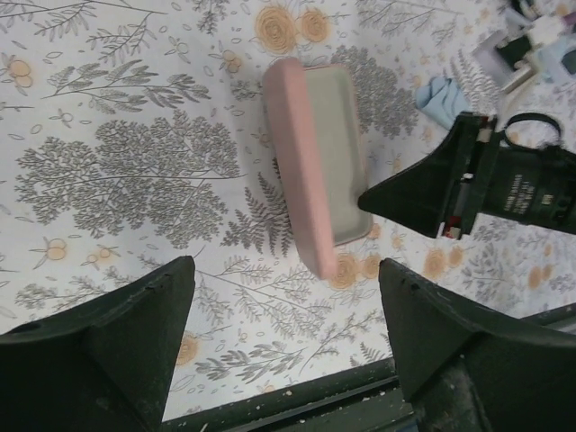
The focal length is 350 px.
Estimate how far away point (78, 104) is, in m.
0.237
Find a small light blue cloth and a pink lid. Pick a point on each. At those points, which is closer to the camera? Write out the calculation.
Small light blue cloth: at (441, 99), depth ≈ 40.2 cm
Pink lid: at (291, 119), depth ≈ 25.3 cm
Depths: 25.3 < 40.2
Closer to the camera: pink lid
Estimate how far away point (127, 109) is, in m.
0.252
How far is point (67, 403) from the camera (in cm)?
6.6
